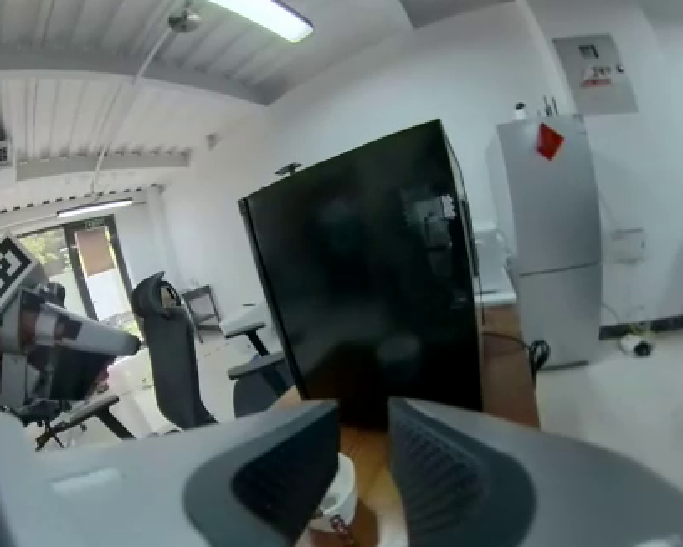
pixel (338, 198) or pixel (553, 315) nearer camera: pixel (338, 198)
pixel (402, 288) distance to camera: 33.9 centimetres
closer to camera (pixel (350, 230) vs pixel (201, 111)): pixel (350, 230)
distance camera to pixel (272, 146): 262.3 centimetres
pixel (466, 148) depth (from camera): 165.8 centimetres
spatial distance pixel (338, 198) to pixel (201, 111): 324.9 centimetres
